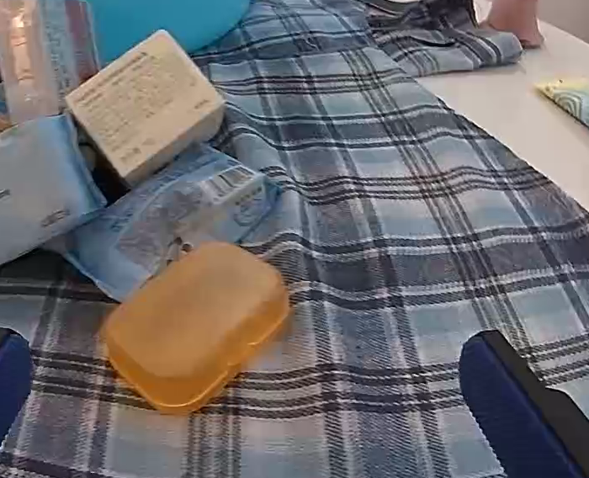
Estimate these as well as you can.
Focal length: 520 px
If you measured from the camera, would the surface at (448, 471) or the surface at (448, 78) be closer?

The surface at (448, 471).

Give me the depth of the surface at (61, 112). Round it.

19 centimeters.

What's the distance between the surface at (61, 112) and the surface at (448, 78)? Round it.

24 centimeters.

Q: distance between the surface at (518, 421) and the surface at (286, 145)? Round it.

20 centimeters.

Can you tell how far the surface at (310, 475) is from the camera? Round it.

14 centimeters.

How much farther off is the surface at (286, 145) than the surface at (283, 414)? Round it.

11 centimeters.

Taking depth into account, what's the distance between the surface at (283, 414) and the surface at (310, 475)? Round it.

2 centimeters.

Give me the depth of the surface at (518, 421). Round it.

8 centimeters.

